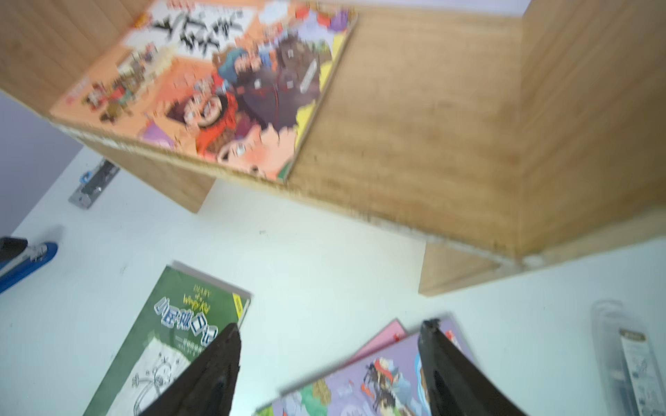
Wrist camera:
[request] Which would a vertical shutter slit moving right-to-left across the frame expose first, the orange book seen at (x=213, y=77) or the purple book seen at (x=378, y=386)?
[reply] the purple book
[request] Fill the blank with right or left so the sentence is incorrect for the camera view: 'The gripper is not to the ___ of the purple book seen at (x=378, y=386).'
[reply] left
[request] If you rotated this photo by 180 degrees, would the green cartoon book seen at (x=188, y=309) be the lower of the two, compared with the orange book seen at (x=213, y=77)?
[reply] no
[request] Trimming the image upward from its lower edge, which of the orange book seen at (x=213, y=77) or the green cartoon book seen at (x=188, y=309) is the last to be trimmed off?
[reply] the orange book
